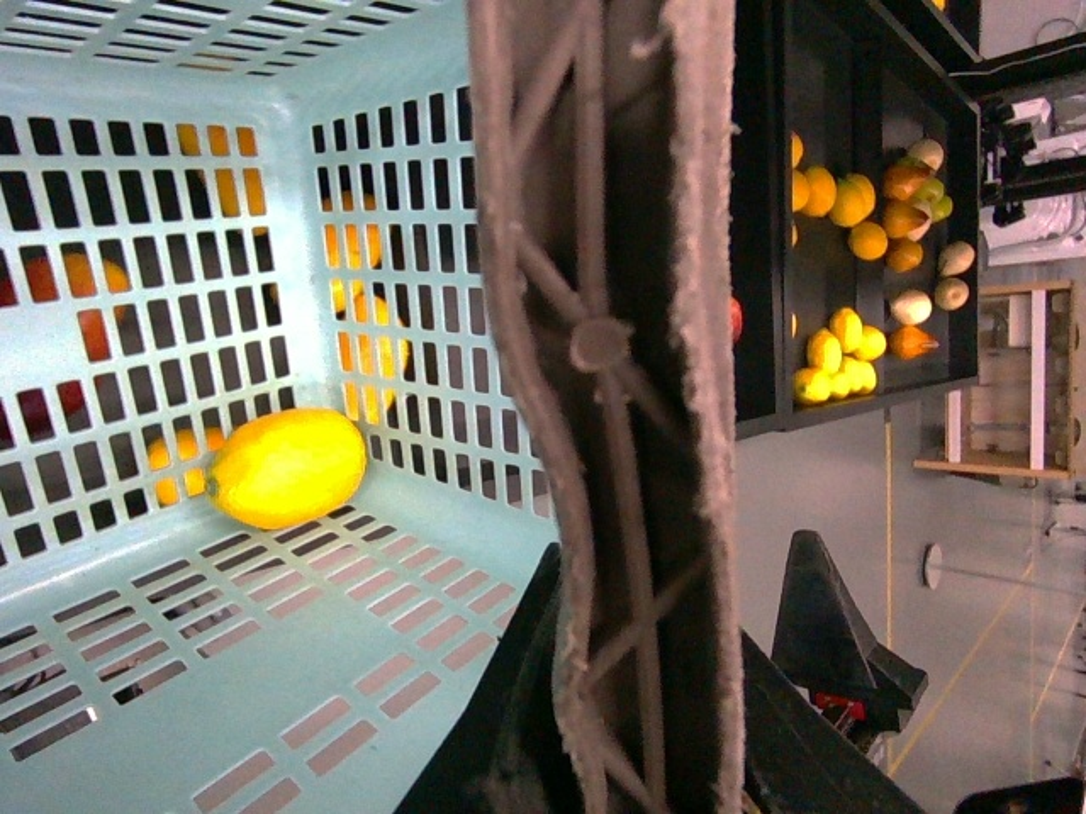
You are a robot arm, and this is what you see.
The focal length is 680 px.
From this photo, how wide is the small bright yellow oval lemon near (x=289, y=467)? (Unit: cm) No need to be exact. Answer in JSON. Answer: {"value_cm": 7}
